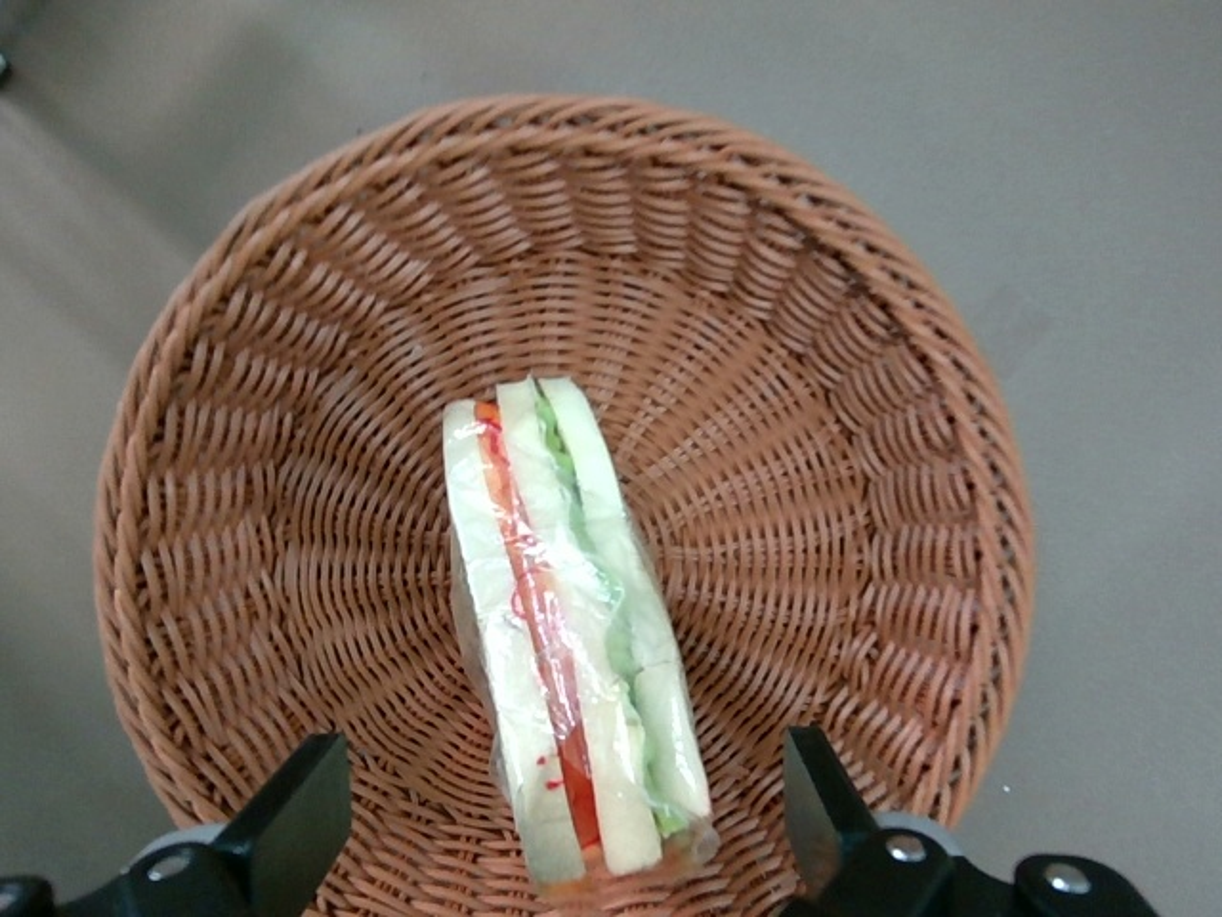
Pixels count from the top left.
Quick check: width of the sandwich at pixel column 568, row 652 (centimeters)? 5.1cm
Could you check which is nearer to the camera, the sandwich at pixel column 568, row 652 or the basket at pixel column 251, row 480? The sandwich
